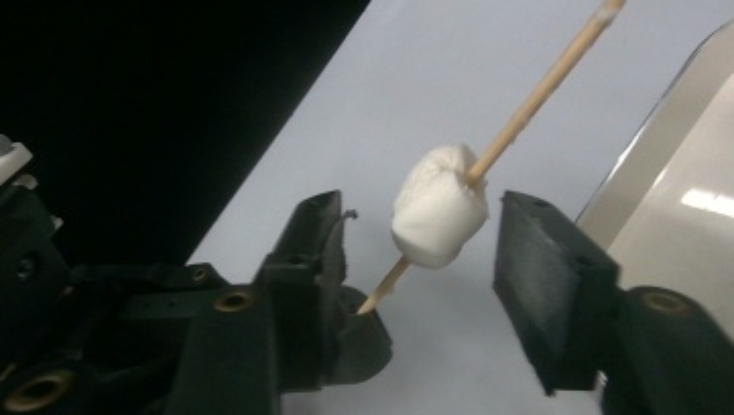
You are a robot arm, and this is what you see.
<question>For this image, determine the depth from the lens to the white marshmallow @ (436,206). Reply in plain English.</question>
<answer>Maybe 7.9 centimetres.</answer>
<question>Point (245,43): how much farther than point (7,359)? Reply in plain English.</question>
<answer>63.5 centimetres behind.</answer>
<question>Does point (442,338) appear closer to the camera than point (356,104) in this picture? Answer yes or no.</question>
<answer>Yes</answer>
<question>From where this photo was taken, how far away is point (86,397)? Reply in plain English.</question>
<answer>Depth: 5.5 centimetres.</answer>
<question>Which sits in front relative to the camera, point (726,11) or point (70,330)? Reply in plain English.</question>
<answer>Point (70,330) is the nearer one.</answer>
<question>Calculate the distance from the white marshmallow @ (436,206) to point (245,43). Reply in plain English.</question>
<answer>About 77.1 centimetres.</answer>
